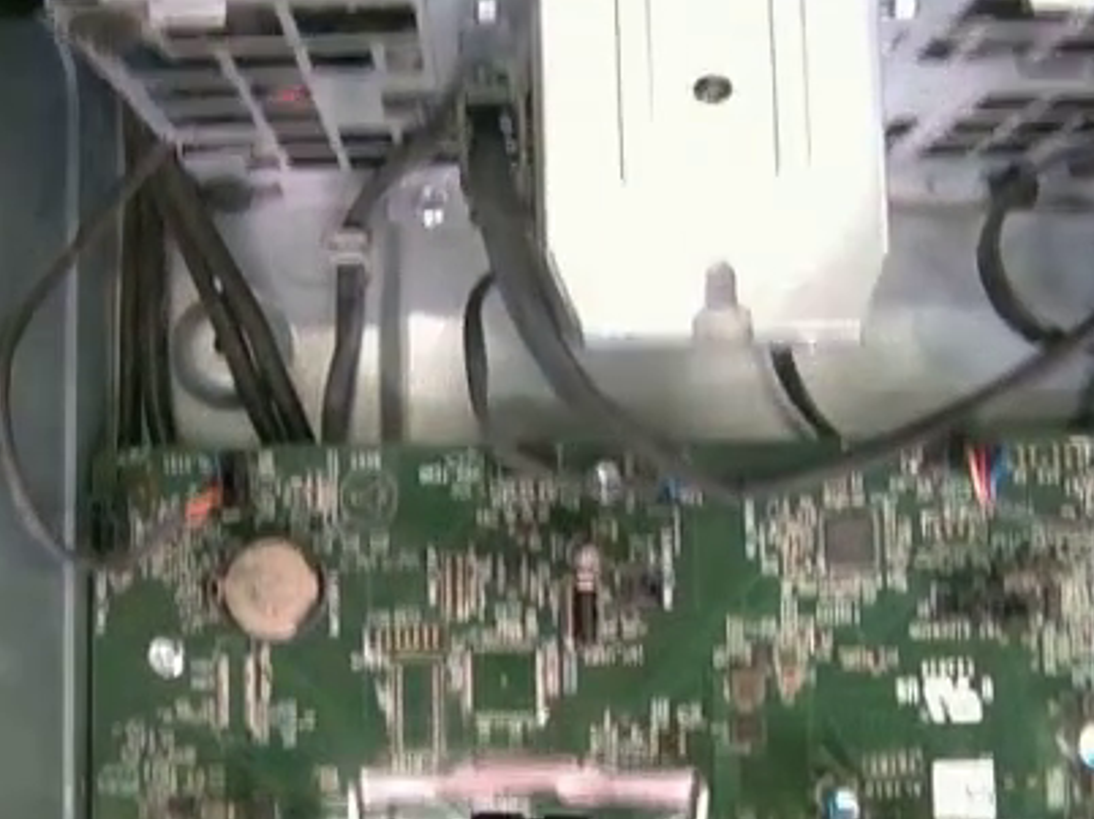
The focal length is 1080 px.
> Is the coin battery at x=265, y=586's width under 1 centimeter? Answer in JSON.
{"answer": false}
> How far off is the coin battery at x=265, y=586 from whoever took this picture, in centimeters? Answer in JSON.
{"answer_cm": 23}
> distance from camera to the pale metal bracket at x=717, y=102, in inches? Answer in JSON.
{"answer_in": 6}
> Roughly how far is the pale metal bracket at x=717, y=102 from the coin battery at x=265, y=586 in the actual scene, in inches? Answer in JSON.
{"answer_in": 5}
